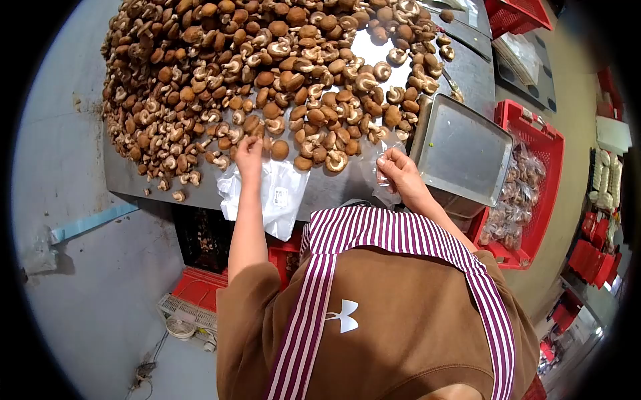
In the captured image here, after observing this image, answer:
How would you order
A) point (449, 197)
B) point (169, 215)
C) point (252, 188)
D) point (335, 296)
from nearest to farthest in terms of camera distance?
point (335, 296), point (252, 188), point (449, 197), point (169, 215)

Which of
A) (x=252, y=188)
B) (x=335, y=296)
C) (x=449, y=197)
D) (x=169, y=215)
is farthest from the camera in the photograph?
(x=169, y=215)

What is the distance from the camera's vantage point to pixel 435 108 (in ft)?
1.35

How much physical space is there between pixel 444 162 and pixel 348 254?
1.245 ft

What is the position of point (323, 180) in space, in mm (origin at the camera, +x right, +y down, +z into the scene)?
(-6, -55, 600)

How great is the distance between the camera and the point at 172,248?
1263 mm

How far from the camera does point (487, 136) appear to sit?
0.43 m

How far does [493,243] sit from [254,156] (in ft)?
3.20

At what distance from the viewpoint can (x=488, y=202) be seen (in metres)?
0.48

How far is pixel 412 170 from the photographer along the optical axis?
0.37 m

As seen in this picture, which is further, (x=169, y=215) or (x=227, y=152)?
(x=169, y=215)

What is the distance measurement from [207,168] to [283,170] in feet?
0.91

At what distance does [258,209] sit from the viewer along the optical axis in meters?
0.45

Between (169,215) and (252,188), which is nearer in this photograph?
(252,188)

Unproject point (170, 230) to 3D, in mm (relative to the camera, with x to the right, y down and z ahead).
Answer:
(-1190, 240, 1237)

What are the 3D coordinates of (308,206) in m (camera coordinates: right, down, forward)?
(-0.051, 0.020, 0.610)

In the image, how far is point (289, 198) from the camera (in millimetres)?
593

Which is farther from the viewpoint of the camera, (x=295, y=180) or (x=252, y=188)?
(x=295, y=180)

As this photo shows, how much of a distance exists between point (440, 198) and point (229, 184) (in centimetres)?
63.9

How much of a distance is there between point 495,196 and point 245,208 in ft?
2.31

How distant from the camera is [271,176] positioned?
1.920ft

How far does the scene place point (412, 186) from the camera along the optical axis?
0.36m

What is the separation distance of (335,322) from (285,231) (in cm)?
44.7
